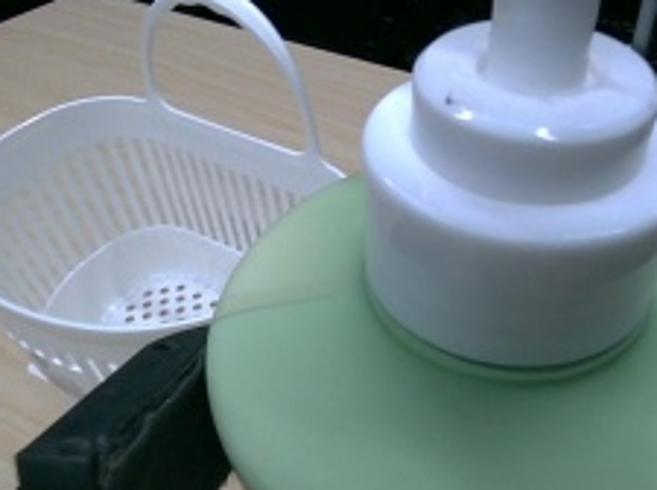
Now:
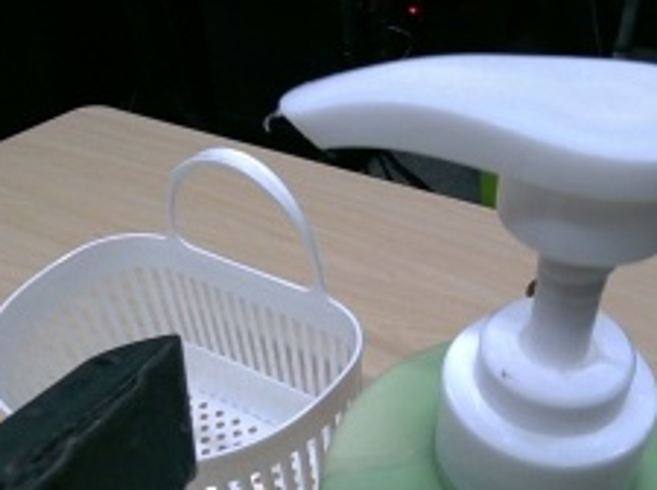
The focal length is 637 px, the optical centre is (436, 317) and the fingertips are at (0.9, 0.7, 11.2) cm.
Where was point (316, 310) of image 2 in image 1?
[310, 177]
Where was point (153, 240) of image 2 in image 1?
[131, 104]
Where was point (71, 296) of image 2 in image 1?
[40, 165]
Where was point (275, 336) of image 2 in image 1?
[266, 212]
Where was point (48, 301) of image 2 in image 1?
[13, 169]
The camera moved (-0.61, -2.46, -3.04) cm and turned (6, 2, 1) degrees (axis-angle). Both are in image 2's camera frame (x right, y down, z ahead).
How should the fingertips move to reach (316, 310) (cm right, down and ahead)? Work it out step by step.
Match in image 1: (310, 177)
Lens distortion: small
Corrected for the turn = (310, 177) rotated by (-6, -2, -1) degrees = (287, 247)
Shift in y = 247 − 310 = -63 px
Pixels from centre = 247 − 317 = -70 px
Depth = (focal length × move down − pixels from centre × move ahead) ÷ shift = (637 × (-2.46) − (-70) × (-3.04)) ÷ (-63) = (-1567.02 − 212.8) ÷ (-63) = -1779.82 ÷ (-63) = 28.3 cm
Right of the camera = (x − centre x) × depth ÷ focal length = (316 − 436) × 28.3 ÷ 637 = -5.3 cm
Down from the camera = (y − centre y) × depth ÷ focal length = (310 − 317) × 28.3 ÷ 637 = -0.3 cm
Offset = (right, down, depth) − fingertips = (-5.3, -0.3, 28.3) − (0.9, 0.7, 11.2) = (-6.2, -1.0, 17.1) cm
Between the fingers? no
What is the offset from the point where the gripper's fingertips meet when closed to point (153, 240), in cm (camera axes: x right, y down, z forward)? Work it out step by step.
Match in image 1: (131, 104)
Lens distortion: small
Corrected for the turn = (131, 104) rotated by (-6, -2, -1) degrees = (109, 178)
Shift in y = 178 − 240 = -62 px
Pixels from centre = 178 − 317 = -139 px
Depth = (focal length × move down − pixels from centre × move ahead) ÷ shift = (637 × (-2.46) − (-139) × (-3.04)) ÷ (-62) = (-1567.02 − 422.56) ÷ (-62) = -1989.58 ÷ (-62) = 32.1 cm
Right of the camera = (x − centre x) × depth ÷ focal length = (153 − 436) × 32.1 ÷ 637 = -14.3 cm
Down from the camera = (y − centre y) × depth ÷ focal length = (240 − 317) × 32.1 ÷ 637 = -3.9 cm
Offset = (right, down, depth) − fingertips = (-14.3, -3.9, 32.1) − (0.9, 0.7, 11.2) = (-15.2, -4.6, 20.9) cm
Between the fingers? no
